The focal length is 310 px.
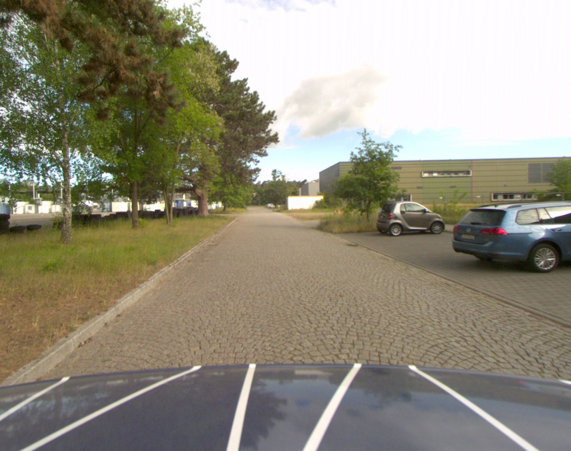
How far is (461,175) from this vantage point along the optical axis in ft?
237

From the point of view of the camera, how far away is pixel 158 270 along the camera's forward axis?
7289mm

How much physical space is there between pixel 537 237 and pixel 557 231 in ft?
1.60

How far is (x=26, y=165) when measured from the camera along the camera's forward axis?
9.02m

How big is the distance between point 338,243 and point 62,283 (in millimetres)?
10647

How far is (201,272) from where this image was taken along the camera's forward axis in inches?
311

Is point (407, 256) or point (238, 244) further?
point (238, 244)

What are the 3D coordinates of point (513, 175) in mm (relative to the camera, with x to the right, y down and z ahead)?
(49424, -11170, 73784)

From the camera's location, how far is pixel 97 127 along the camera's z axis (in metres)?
5.53

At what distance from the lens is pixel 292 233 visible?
17324mm

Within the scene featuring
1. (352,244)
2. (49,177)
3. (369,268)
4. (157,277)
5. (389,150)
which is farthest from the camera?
(389,150)

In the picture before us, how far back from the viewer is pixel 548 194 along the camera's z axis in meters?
60.3

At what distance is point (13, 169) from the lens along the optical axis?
28.5 feet

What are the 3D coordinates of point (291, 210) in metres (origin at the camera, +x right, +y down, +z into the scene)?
(0.67, -2.57, 52.96)

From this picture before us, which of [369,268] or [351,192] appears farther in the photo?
[351,192]

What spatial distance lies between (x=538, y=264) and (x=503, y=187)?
260ft

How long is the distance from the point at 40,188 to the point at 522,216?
1481 cm

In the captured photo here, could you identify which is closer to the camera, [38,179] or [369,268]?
[369,268]

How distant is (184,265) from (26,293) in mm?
4232

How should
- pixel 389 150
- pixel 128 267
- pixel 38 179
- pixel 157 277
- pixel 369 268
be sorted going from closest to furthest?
pixel 128 267
pixel 157 277
pixel 369 268
pixel 38 179
pixel 389 150

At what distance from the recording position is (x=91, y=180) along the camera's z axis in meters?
15.7

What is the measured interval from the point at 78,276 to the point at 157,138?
11.6 m

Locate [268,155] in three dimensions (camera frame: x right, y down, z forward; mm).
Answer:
(-1898, -7298, 31972)
